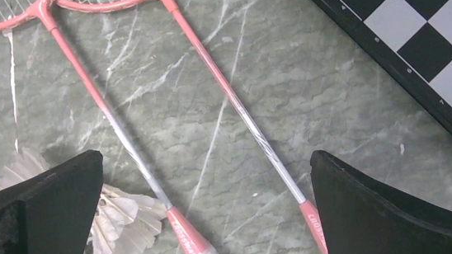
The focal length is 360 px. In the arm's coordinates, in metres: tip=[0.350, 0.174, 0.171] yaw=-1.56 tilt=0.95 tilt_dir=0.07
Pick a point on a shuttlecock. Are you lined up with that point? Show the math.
Shuttlecock: pixel (129, 216)
Going straight down, the gripper lands at: (229, 149)
Gap right in the picture: about -0.069 m
Gap up in the picture: about -0.047 m
Picture right, in the arm's axes = (cos(yaw), sin(yaw)) = (cos(-1.56), sin(-1.56)) = (0.011, -1.000)
Picture up, in the arm's axes = (-sin(yaw), cos(yaw)) = (1.000, 0.011)
Move = gap right * picture right + gap up * picture up = -0.069 * (0.011, -1.000) + (-0.047) * (1.000, 0.011) = (-0.048, 0.068) m
Goal = tip + move = (0.350, 0.174) + (-0.048, 0.068) = (0.302, 0.242) m
Distance to move = sqrt((-0.048)^2 + 0.068^2) = 0.083 m
Lined up (within 0.02 m)? 0.083 >= 0.02, so no
